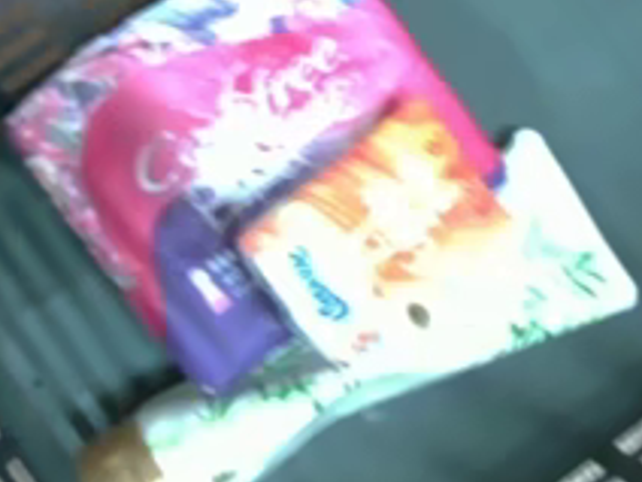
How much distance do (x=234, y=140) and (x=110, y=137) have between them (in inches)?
1.62

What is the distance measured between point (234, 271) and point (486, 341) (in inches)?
3.81

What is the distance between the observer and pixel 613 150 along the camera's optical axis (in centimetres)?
40.2

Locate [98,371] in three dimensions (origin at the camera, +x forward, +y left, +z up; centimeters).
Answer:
(38.7, 8.7, -5.1)

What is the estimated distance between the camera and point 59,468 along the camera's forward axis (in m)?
0.383

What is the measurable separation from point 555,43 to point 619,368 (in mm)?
134

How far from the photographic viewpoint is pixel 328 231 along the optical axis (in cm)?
30.3

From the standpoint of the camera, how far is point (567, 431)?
1.292ft

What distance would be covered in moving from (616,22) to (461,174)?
13.8 cm

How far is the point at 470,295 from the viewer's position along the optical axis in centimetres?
35.5

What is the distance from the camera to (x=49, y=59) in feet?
1.113

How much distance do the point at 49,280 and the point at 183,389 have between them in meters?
0.076

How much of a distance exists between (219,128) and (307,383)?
0.091m

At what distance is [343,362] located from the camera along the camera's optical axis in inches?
12.13

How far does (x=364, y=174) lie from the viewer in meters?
0.306

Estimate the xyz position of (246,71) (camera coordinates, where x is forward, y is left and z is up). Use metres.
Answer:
(0.328, 0.025, 0.056)

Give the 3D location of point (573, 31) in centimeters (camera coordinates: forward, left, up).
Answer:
(40.2, -10.3, 8.5)

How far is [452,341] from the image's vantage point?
0.353m
